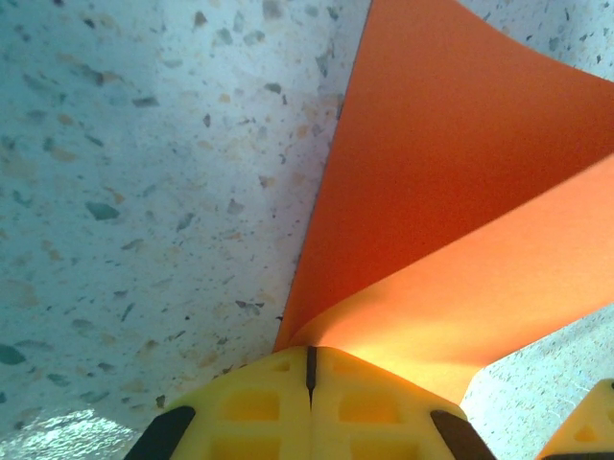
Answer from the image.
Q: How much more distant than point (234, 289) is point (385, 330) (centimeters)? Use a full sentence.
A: Along the depth axis, point (385, 330) lies beyond point (234, 289) by 2.6 cm.
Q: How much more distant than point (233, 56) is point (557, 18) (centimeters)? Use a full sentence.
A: Along the depth axis, point (557, 18) lies beyond point (233, 56) by 3.8 cm.
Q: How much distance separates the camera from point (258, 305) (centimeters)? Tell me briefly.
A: Point (258, 305) sits 7.9 cm from the camera.
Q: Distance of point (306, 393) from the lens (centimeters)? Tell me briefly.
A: Point (306, 393) lies at roughly 6.7 cm from the camera.
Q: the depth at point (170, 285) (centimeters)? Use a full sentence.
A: The distance from the camera to point (170, 285) comes out to 6.7 cm.
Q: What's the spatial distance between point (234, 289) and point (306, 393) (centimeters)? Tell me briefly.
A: Point (234, 289) and point (306, 393) are 2.4 cm apart.
